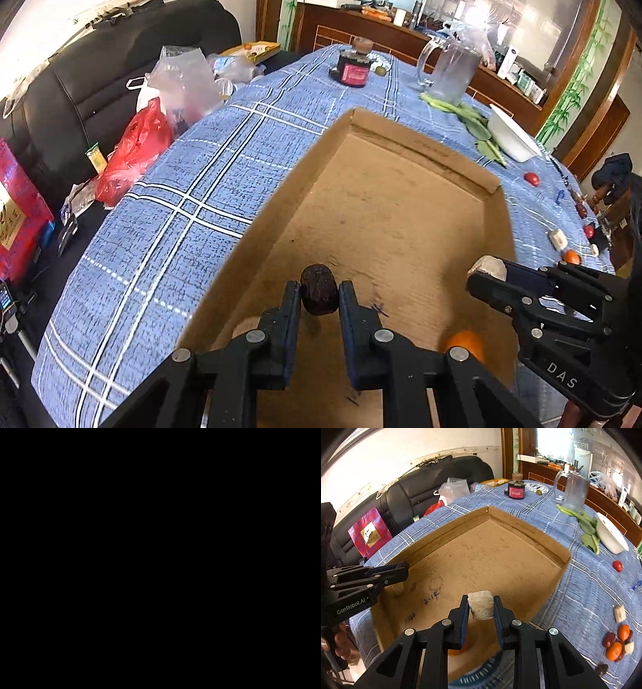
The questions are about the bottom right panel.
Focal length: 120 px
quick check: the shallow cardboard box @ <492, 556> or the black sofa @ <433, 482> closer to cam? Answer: the shallow cardboard box
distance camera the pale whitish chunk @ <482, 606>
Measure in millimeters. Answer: 104 mm
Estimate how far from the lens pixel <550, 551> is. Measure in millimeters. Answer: 189 mm
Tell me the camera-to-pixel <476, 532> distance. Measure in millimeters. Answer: 251 mm
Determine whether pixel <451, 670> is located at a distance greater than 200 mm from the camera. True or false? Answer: false
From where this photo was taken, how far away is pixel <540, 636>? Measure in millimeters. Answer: 63 mm
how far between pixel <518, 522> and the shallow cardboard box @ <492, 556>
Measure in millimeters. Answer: 85 mm
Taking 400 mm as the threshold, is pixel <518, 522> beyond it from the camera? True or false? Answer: false
